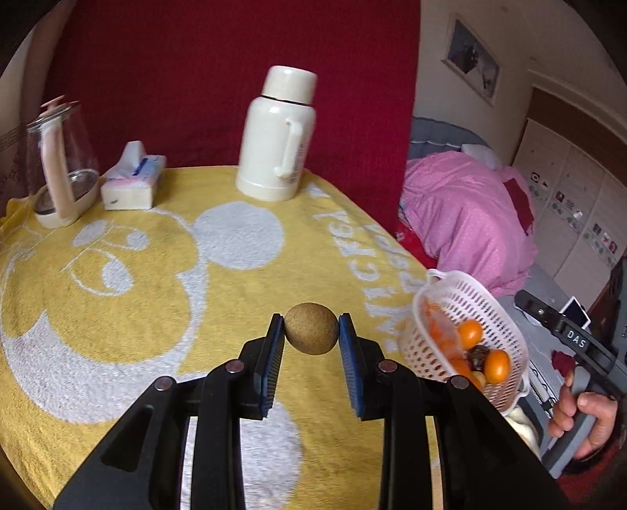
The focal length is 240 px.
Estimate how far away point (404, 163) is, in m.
1.174
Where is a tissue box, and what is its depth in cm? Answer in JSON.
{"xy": [133, 181], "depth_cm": 28.9}
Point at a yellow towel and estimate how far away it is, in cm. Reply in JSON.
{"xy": [165, 298], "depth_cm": 22.0}
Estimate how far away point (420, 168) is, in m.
1.352
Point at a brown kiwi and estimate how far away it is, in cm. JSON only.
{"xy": [310, 328], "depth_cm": 11.3}
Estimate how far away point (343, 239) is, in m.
0.386
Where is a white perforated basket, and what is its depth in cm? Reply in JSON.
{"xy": [486, 310], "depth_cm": 26.1}
